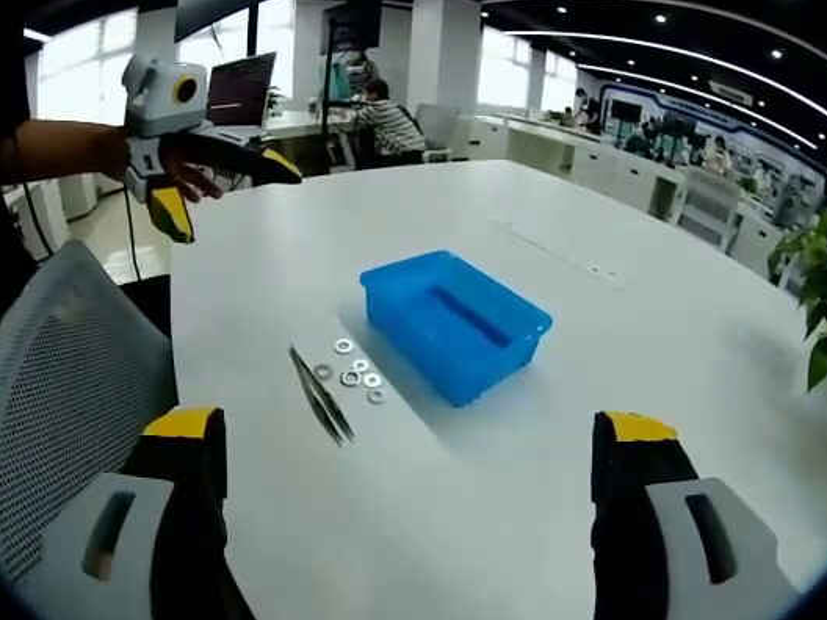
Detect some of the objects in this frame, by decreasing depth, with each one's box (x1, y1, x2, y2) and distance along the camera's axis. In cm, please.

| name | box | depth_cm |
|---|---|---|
| white cabinet | [467, 119, 509, 160] | 331.8 |
| white cabinet | [570, 144, 616, 194] | 234.1 |
| gray mesh chair | [415, 103, 460, 163] | 227.0 |
| white cabinet | [608, 155, 656, 213] | 209.9 |
| black computer monitor | [321, 2, 382, 55] | 156.9 |
| black computer monitor | [207, 52, 276, 127] | 78.9 |
| blue plastic bin | [360, 251, 553, 407] | 35.2 |
| metal tweezers | [290, 344, 354, 446] | 25.2 |

